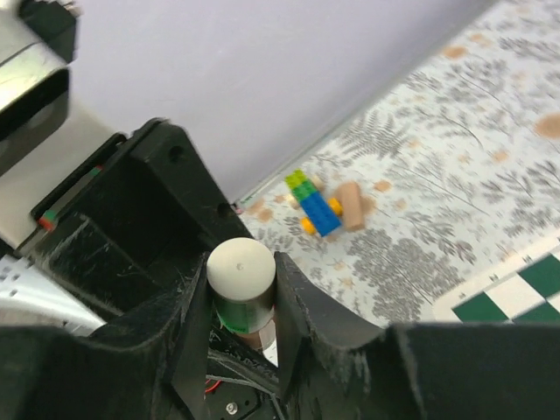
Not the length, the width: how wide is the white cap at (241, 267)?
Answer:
2 cm.
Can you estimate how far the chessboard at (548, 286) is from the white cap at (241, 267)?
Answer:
39 cm.
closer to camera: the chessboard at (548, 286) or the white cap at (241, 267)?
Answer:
The white cap.
